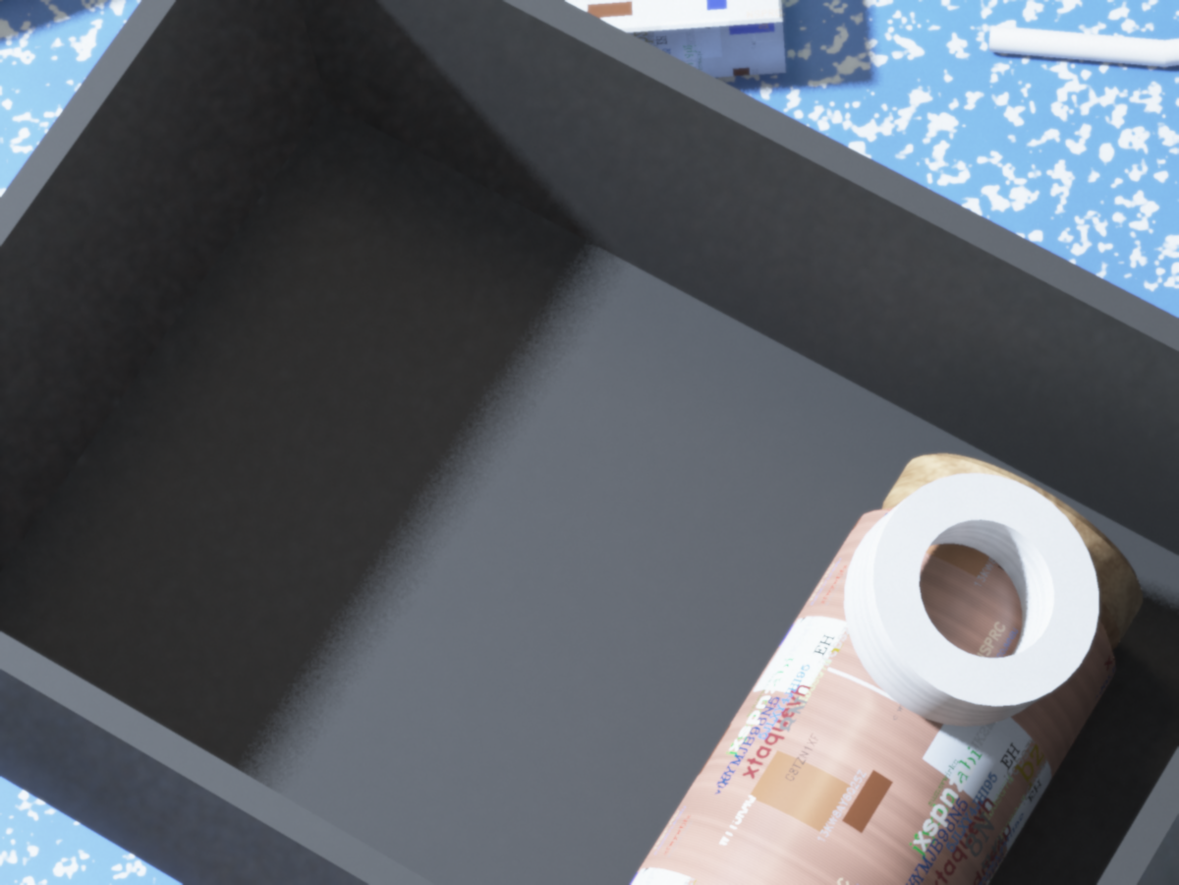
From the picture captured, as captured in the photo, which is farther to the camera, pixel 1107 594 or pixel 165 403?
pixel 165 403

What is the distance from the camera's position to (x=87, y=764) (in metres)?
1.003

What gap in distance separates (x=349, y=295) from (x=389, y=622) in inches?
3.51

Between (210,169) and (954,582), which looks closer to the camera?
(954,582)

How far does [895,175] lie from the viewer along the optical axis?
994mm

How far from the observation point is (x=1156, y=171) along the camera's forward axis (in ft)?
3.681

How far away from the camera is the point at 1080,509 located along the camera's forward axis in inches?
42.73

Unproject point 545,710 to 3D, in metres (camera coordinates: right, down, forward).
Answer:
(-0.011, 0.065, 1.075)

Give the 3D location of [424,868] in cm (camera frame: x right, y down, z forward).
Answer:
(-3.9, 10.2, 106.2)

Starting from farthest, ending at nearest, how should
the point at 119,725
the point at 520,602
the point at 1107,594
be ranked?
the point at 520,602 → the point at 1107,594 → the point at 119,725

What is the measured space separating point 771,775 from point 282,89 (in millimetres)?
232

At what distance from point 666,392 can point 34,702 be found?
8.03 inches

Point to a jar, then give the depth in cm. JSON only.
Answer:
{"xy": [875, 761], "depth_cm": 99.2}

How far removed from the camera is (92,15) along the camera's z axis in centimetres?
116.0

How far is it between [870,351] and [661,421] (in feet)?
0.191

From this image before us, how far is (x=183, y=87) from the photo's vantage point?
1053 millimetres

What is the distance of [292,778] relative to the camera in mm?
1073

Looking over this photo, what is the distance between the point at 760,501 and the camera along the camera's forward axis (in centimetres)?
109.2
